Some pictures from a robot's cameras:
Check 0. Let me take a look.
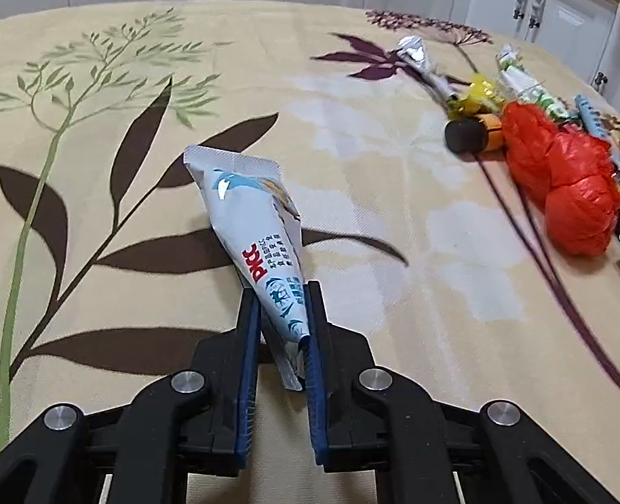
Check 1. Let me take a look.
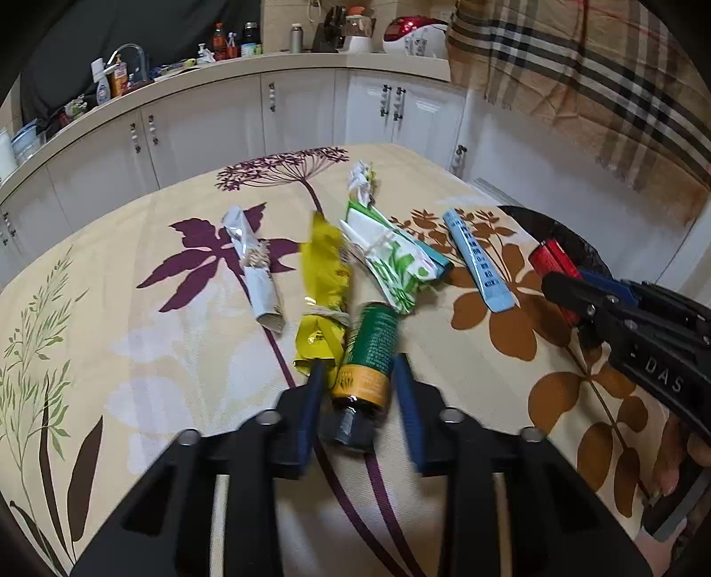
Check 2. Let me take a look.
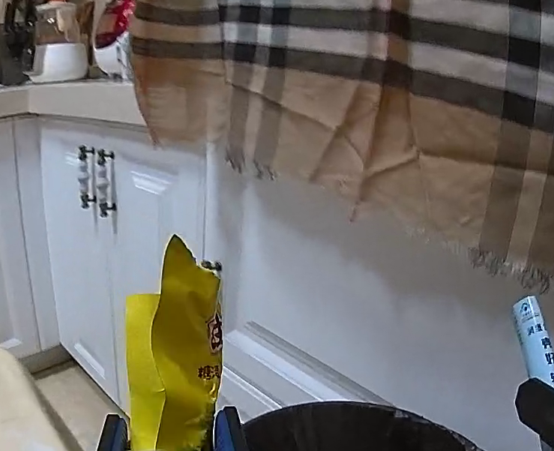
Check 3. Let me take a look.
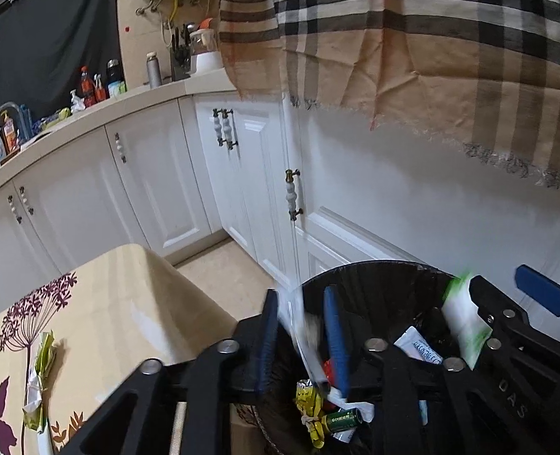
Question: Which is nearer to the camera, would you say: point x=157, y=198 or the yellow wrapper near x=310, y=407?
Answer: The yellow wrapper near x=310, y=407

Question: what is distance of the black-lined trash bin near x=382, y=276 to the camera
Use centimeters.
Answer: 30.6 centimeters

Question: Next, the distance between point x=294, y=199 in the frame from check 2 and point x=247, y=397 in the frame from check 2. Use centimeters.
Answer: 29.7 centimeters

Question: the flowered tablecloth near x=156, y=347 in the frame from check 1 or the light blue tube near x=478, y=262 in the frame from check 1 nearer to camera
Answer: The flowered tablecloth

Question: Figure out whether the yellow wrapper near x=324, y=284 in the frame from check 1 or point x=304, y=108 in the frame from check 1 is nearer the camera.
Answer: The yellow wrapper near x=324, y=284 in the frame from check 1

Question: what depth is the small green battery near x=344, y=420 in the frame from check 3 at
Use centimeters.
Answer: 22.2 centimeters

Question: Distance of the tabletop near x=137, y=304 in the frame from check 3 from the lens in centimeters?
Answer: 19.5 centimeters

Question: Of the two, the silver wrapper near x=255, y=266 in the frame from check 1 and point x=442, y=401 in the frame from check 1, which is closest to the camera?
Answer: Point x=442, y=401 in the frame from check 1

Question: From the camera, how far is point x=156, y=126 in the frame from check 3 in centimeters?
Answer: 83.4 centimeters

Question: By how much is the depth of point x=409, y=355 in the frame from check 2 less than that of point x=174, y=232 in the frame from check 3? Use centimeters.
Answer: 65.8 centimeters

